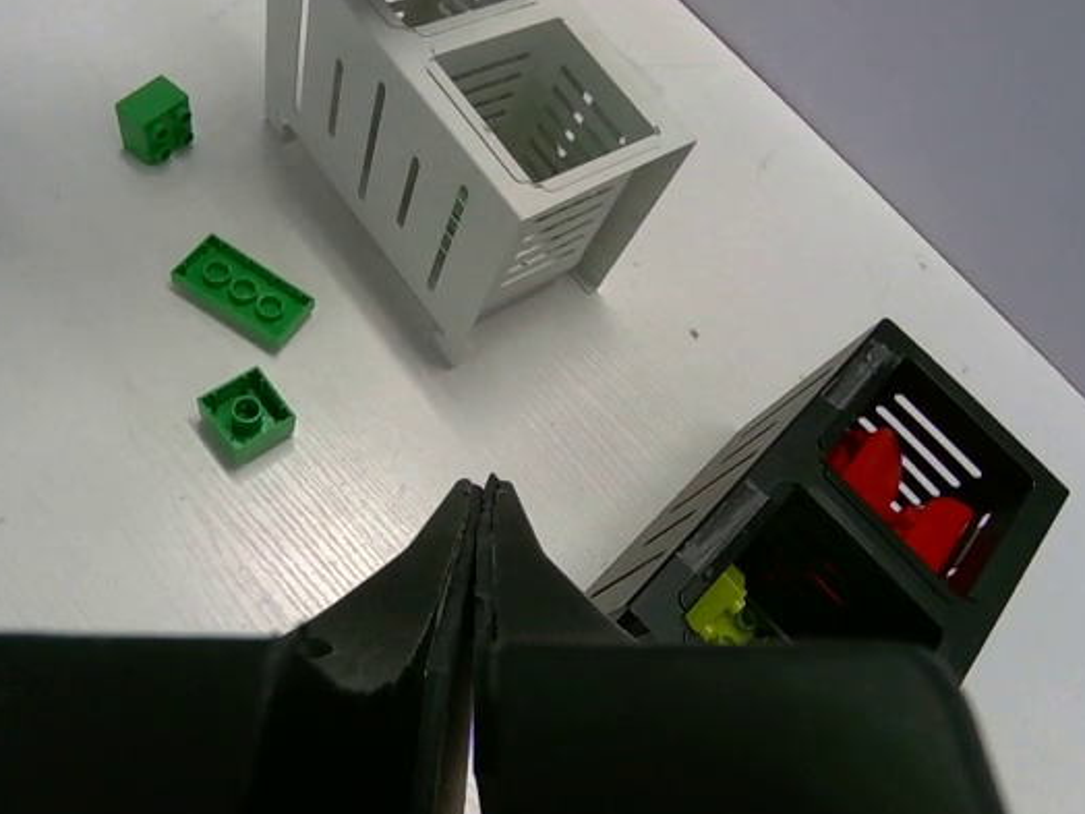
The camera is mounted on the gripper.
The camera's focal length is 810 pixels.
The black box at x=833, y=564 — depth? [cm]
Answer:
31.5 cm
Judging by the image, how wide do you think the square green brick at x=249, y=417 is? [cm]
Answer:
3.6 cm
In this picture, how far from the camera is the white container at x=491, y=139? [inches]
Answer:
13.0 in
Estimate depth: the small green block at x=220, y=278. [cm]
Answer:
40.3 cm
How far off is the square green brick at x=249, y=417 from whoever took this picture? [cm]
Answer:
38.4 cm
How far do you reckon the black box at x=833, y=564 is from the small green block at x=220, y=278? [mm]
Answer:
312 mm
